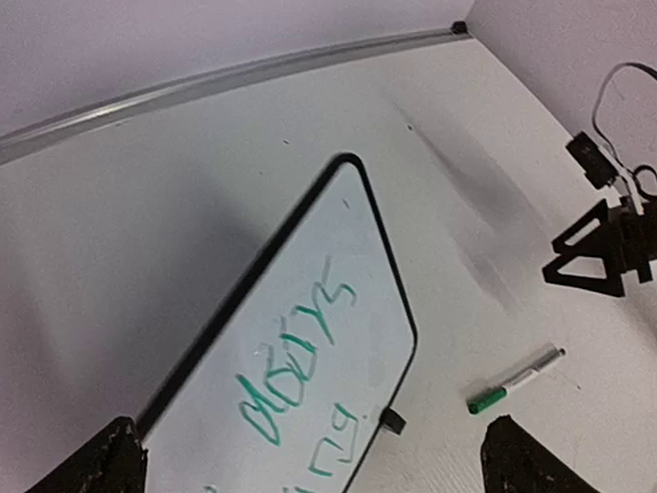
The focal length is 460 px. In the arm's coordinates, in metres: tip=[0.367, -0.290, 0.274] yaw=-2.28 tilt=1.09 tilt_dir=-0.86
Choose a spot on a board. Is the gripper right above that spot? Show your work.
Board: at (258, 430)
Going straight down, the gripper lands at: (246, 470)
Offset right in the picture ~ 0.005 m
Offset up in the picture ~ 0.020 m
Picture right, in the arm's axes = (cos(yaw), sin(yaw)) = (cos(-2.28), sin(-2.28)) = (-0.651, -0.759)
Picture up, in the arm's axes = (-sin(yaw), cos(yaw)) = (0.759, -0.651)
Move = offset right * picture right + offset up * picture up = 0.005 * (-0.651, -0.759) + 0.020 * (0.759, -0.651) = (0.012, -0.017) m
Target = tip + move = (0.367, -0.290) + (0.012, -0.017) = (0.379, -0.307) m
Distance to move = sqrt(0.012**2 + (-0.017)**2) = 0.021 m
Lined up (within 0.02 m)? 0.021 >= 0.02, so no
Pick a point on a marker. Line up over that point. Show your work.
Marker: at (479, 403)
Going straight down, the gripper lands at: (246, 470)
Offset right in the picture ~ 0.230 m
Offset up in the picture ~ 0.065 m
Picture right, in the arm's axes = (cos(yaw), sin(yaw)) = (cos(-2.28), sin(-2.28)) = (-0.651, -0.759)
Picture up, in the arm's axes = (-sin(yaw), cos(yaw)) = (0.759, -0.651)
Move = offset right * picture right + offset up * picture up = 0.230 * (-0.651, -0.759) + 0.065 * (0.759, -0.651) = (-0.100, -0.217) m
Target = tip + move = (0.367, -0.290) + (-0.100, -0.217) = (0.267, -0.507) m
Distance to move = sqrt((-0.100)**2 + (-0.217)**2) = 0.239 m
Lined up before moving (within 0.02 m)? 0.239 >= 0.02, so no
